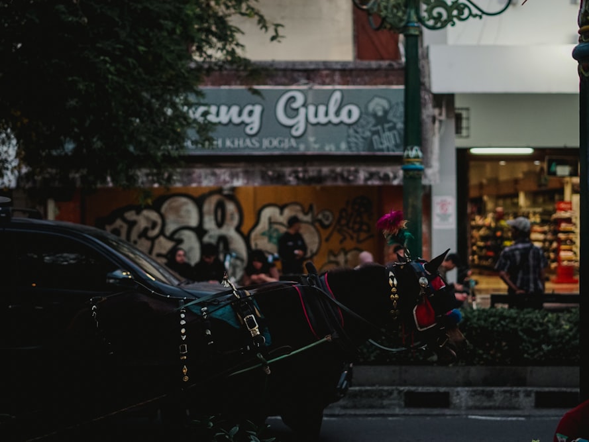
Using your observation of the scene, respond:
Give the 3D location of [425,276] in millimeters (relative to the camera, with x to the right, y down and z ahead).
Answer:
(844, 356, 5155)

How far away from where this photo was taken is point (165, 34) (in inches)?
399

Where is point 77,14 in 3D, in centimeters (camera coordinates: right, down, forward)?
(-255, -243, 939)

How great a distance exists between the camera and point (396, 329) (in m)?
5.34

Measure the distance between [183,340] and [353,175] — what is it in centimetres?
1158

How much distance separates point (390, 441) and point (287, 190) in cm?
1111

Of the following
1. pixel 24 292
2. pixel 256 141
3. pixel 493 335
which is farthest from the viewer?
pixel 256 141

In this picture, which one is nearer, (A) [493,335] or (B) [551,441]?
(B) [551,441]

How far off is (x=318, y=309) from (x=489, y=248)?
14.3 meters

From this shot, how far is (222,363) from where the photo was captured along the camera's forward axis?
5034 millimetres

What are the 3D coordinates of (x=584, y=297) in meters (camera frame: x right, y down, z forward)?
(1.39, 0.36, 3.81)

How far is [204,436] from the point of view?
458 centimetres

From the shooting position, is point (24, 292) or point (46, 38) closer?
point (24, 292)

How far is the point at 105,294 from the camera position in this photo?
7.06m

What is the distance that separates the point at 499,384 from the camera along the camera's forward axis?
875 centimetres

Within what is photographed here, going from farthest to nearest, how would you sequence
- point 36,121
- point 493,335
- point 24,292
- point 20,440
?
point 36,121 → point 493,335 → point 24,292 → point 20,440

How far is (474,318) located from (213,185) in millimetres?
8546

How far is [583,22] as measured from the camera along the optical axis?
3.93 m

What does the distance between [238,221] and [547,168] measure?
6.82 meters

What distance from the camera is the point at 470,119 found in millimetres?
16868

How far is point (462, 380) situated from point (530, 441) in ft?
5.68

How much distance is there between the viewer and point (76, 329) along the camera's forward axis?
5490mm

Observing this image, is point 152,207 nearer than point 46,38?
No
